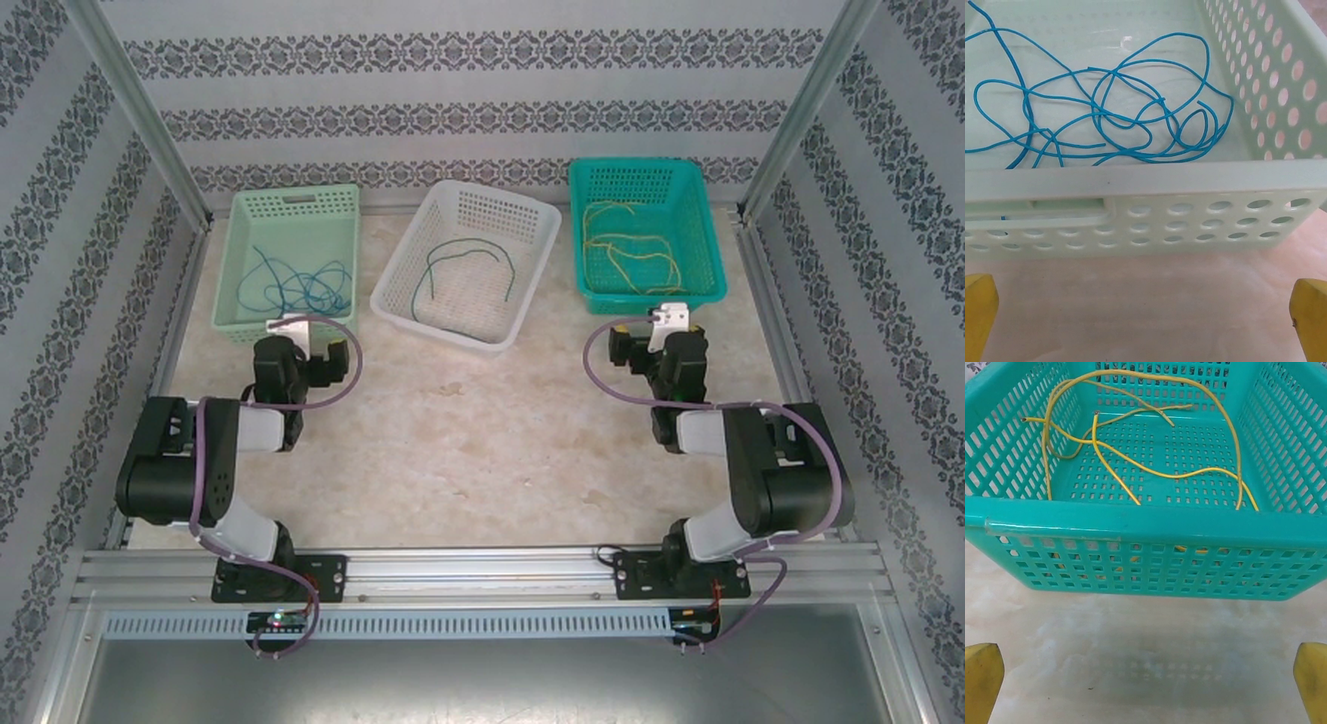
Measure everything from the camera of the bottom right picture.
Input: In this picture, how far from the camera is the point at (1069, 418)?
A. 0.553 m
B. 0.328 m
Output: B
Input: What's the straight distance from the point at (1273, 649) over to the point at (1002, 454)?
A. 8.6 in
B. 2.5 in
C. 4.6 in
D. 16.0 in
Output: A
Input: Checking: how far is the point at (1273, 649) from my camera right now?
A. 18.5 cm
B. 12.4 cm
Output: A
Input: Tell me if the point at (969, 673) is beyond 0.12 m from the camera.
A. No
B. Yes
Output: A
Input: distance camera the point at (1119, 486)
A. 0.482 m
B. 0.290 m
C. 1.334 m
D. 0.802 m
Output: B
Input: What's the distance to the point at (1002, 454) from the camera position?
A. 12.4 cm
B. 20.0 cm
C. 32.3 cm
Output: B
